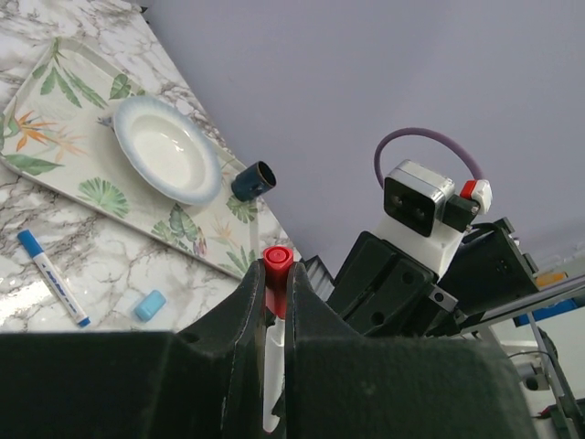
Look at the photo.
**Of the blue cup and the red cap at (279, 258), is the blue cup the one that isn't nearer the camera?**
yes

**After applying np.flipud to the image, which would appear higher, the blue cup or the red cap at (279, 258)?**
the red cap

